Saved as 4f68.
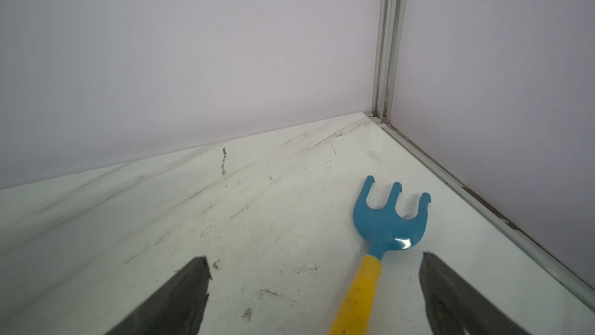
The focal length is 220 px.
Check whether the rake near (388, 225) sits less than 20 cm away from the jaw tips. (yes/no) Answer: Yes.
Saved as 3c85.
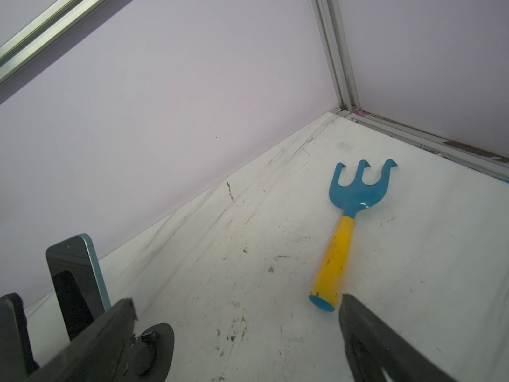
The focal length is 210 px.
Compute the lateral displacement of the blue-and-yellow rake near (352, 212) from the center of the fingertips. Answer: 14.4 cm to the right.
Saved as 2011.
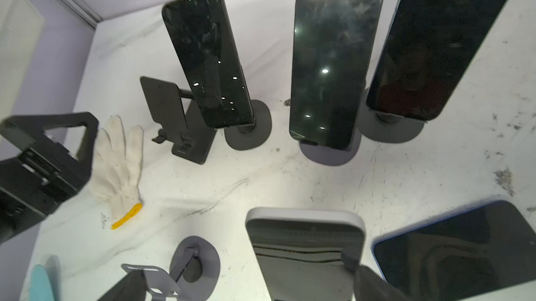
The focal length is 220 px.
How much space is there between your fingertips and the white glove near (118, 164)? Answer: 40.4 cm.
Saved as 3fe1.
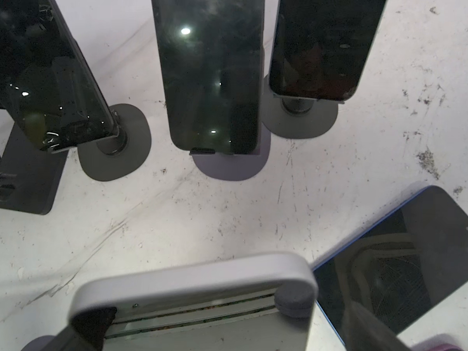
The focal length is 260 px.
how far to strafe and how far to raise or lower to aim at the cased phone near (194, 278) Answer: 0.7 cm to the left; 3.4 cm up.
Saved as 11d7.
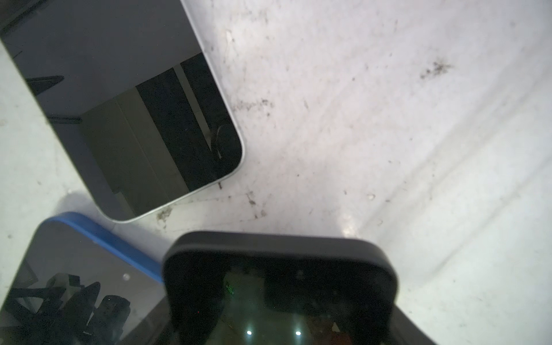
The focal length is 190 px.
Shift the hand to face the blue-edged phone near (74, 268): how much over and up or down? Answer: 9.3 cm to the left; 0.8 cm up.
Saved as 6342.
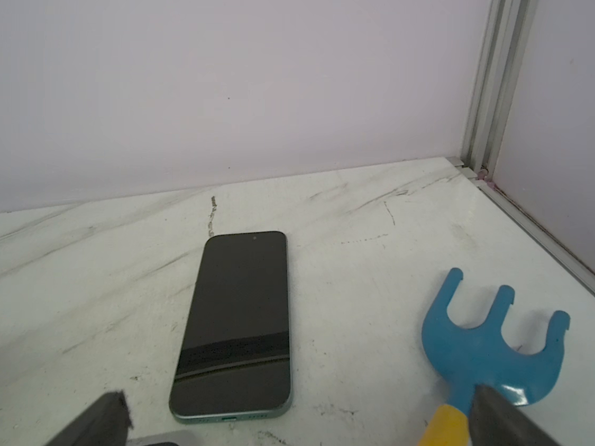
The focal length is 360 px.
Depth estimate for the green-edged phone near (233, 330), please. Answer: 23.9 cm.
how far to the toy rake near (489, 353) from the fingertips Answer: 15.5 cm.
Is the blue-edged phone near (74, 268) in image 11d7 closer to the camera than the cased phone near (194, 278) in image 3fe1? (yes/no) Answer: No.
